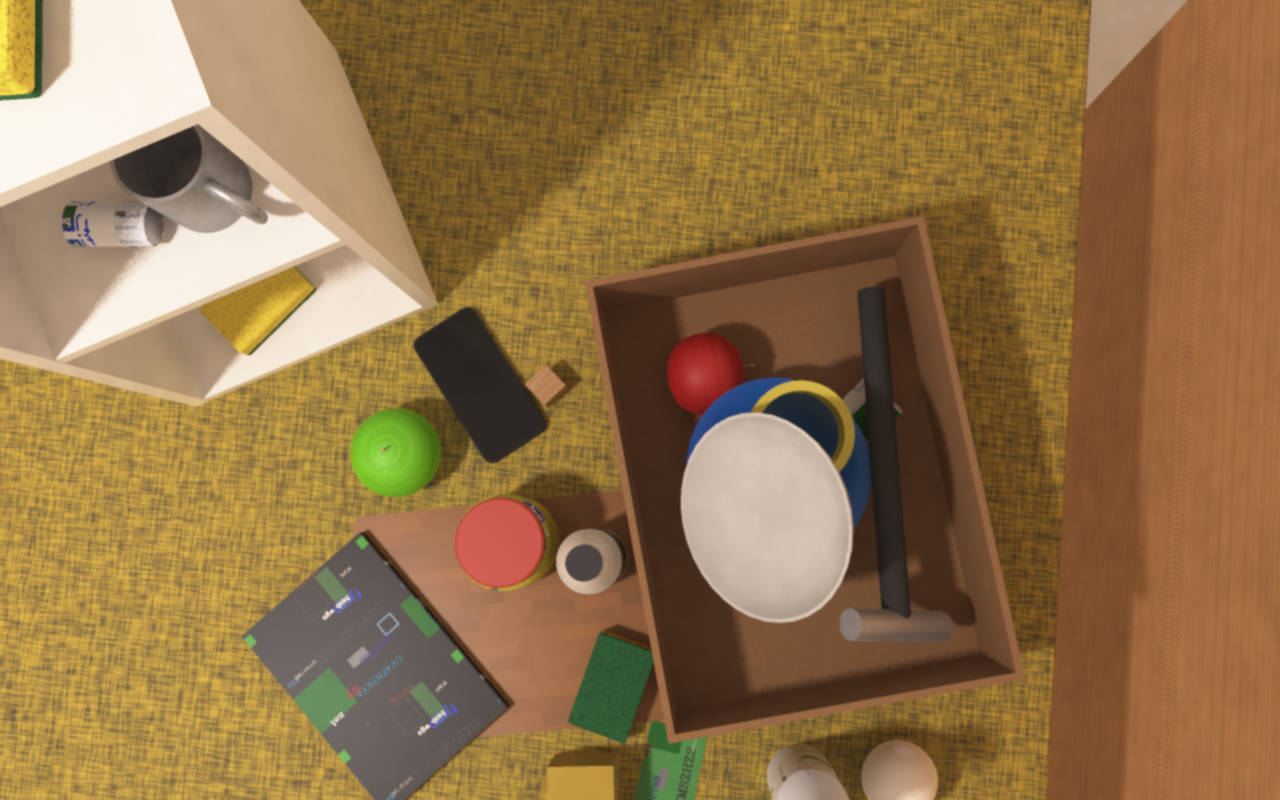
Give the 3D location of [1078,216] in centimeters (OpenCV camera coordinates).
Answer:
(42.5, -17.8, 111.0)

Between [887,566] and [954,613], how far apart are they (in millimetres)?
121

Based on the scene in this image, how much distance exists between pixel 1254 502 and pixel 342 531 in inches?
32.67

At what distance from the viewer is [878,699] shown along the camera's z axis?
952 millimetres

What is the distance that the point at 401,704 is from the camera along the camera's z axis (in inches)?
42.30

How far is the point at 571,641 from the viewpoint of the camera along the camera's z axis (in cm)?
108.6

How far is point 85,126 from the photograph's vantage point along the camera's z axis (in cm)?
59.8

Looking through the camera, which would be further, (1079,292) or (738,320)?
(1079,292)

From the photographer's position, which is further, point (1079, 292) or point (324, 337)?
point (1079, 292)

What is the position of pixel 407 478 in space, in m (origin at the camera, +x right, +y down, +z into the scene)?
(-0.212, 0.072, 1.045)

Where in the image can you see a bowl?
(767, 517)

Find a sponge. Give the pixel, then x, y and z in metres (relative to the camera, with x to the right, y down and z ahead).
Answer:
(258, 309), at (-0.365, -0.087, 1.097)

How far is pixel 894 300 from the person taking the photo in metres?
1.11

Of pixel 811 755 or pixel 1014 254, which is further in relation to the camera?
pixel 1014 254

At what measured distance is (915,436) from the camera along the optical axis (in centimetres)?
109.0

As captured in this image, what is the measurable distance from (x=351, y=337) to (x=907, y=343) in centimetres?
53.9

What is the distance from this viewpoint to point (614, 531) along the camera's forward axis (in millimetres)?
1096

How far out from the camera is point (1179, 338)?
118.5 cm

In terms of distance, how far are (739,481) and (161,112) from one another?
56.8 centimetres
